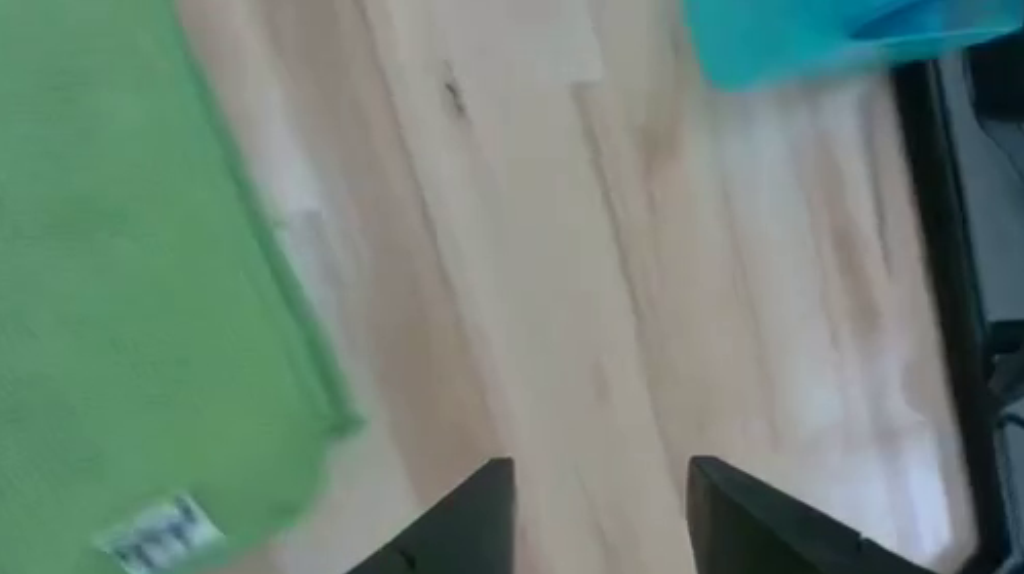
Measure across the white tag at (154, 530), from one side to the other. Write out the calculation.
True size ≈ 1.7 cm
Edge pixels: (143, 509), (174, 566)
Size in pixels = √((174 − 143)² + (566 − 509)²) = 65 px
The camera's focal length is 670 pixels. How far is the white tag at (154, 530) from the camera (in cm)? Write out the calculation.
Distance = focal length × true size ÷ size in pixels = 670 × 1.7 ÷ 65 = 17.5 cm
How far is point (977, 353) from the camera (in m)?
0.414
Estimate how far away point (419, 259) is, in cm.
21.9
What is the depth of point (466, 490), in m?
0.090
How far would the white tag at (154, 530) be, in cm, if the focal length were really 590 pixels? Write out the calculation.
Distance = focal length × true size ÷ size in pixels = 590 × 1.7 ÷ 65 = 15.4 cm
